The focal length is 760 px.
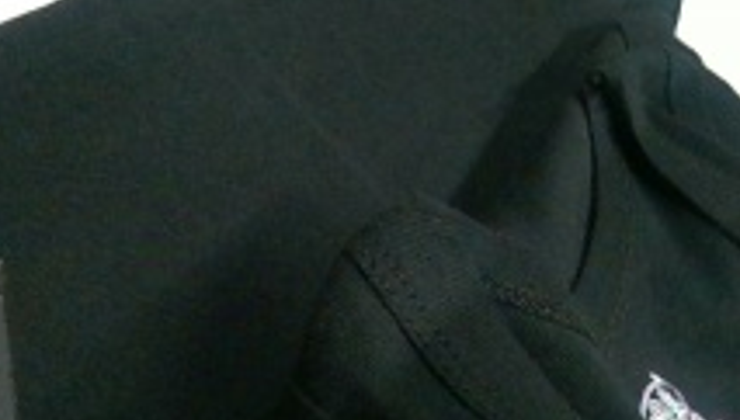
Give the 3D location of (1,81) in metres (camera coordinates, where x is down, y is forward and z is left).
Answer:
(-0.025, 0.143, 0.072)

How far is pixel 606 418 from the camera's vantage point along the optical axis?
0.398 feet

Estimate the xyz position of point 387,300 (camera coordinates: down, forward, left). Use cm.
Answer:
(1.3, 11.1, -0.2)

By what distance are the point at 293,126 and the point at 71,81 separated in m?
0.05

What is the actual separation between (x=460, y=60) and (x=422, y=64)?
16 mm

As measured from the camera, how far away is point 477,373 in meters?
0.11

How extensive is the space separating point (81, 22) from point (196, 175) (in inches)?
1.64

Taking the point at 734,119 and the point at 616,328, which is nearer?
the point at 616,328

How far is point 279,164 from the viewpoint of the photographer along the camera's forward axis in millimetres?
170

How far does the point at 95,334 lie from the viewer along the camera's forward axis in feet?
0.42

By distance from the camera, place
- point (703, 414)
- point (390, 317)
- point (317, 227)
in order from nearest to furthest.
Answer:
point (390, 317)
point (317, 227)
point (703, 414)

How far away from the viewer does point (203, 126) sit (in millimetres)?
164

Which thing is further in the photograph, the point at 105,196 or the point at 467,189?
the point at 467,189

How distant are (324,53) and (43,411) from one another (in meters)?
0.12

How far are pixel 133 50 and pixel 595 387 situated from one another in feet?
0.38

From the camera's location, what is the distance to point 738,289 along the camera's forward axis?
0.22m

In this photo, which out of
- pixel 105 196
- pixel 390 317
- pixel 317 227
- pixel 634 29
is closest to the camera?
pixel 390 317

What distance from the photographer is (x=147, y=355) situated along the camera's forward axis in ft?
0.43

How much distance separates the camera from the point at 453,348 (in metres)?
0.11

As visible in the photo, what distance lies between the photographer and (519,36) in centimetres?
24.9

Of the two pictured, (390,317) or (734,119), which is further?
(734,119)

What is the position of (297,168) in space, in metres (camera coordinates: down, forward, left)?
(-0.009, 0.172, 0.017)
